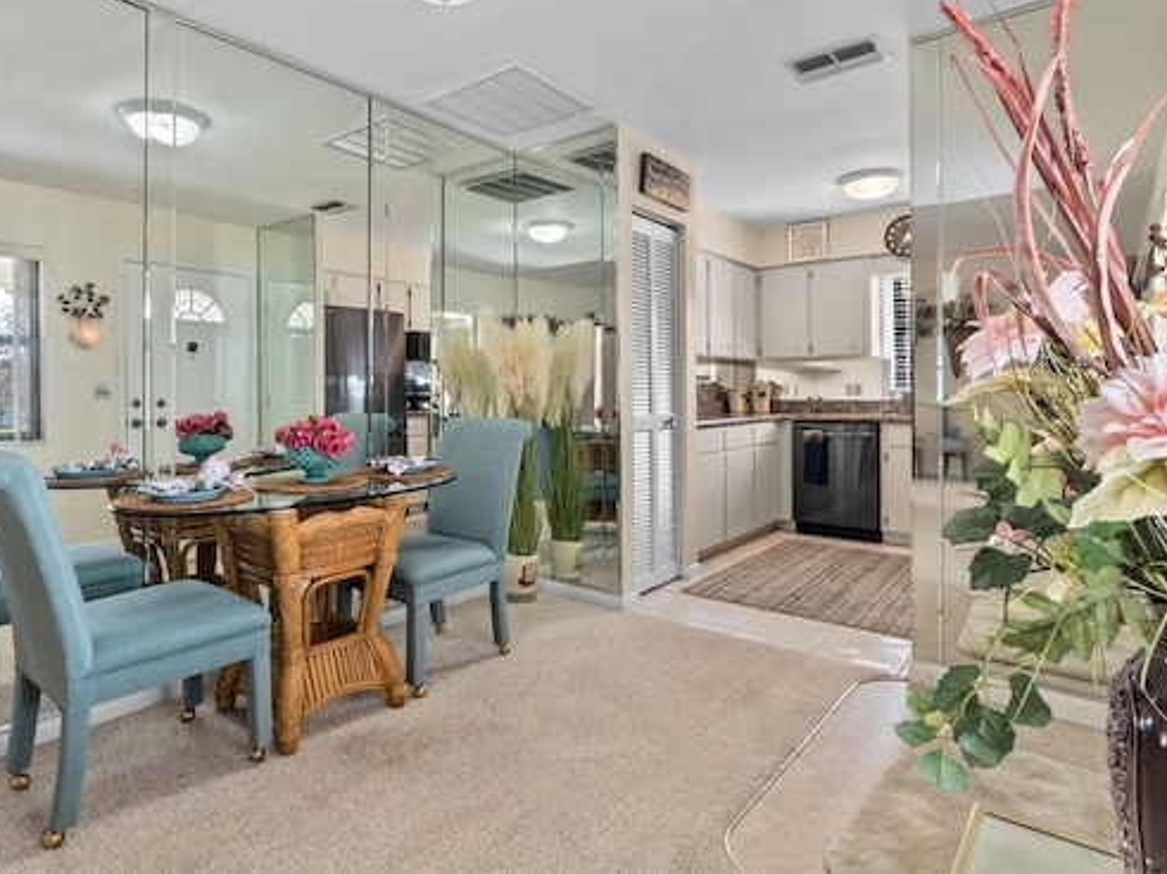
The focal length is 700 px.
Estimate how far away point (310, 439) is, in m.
2.68
